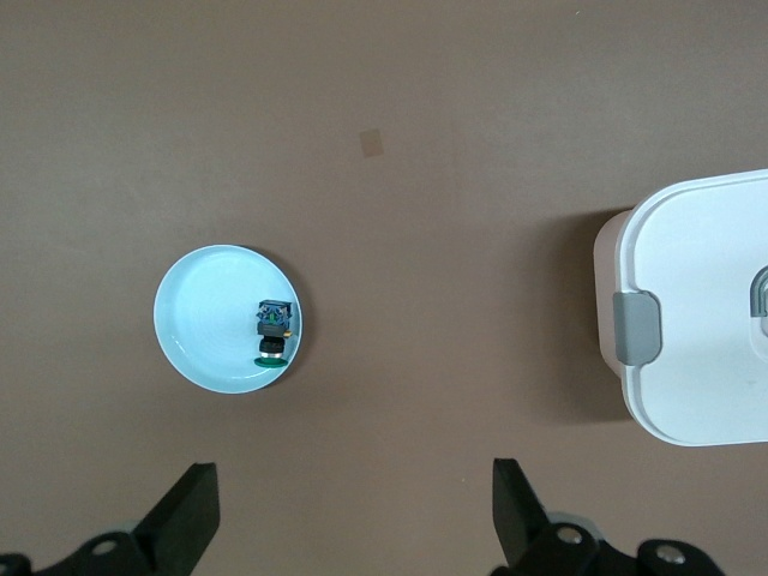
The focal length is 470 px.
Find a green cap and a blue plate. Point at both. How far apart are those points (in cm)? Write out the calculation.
Green cap: at (271, 330), depth ≈ 55.1 cm
Blue plate: at (205, 312), depth ≈ 57.9 cm
Gap across the image ≈ 9.2 cm
Depth gap = 57.9 − 55.1 = 2.8 cm
Distance = √(gap across the image² + depth gap²) = √(9.2² + 2.8²) = 9.6 cm
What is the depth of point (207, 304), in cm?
57.8
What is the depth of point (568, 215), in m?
0.54
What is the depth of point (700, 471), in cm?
56.9
